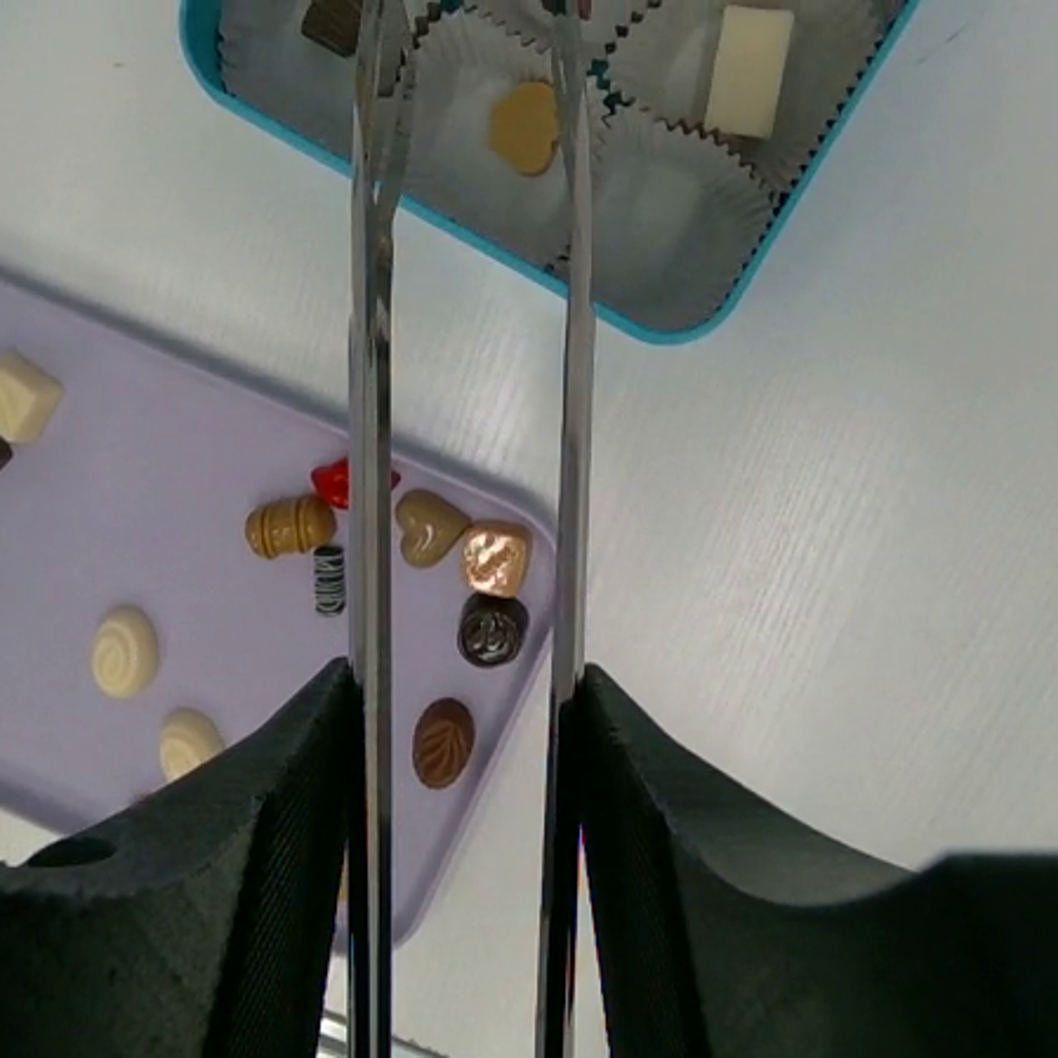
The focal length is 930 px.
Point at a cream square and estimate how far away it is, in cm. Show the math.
Location: (743, 67)
Edge pixels: (711, 64), (781, 78)
Span in pixels = sqrt((781 - 711)^2 + (78 - 64)^2) = 71 px
Actual span: about 2.1 cm
Depth = focal length * actual span / span in pixels = 930 * 2.1 / 71 = 27.5 cm
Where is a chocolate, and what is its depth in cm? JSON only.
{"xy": [446, 741], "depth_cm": 36.2}
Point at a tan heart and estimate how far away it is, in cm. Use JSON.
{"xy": [529, 126], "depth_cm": 30.2}
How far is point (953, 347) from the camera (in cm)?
31.3
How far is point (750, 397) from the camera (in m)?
0.33
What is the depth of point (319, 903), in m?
0.10
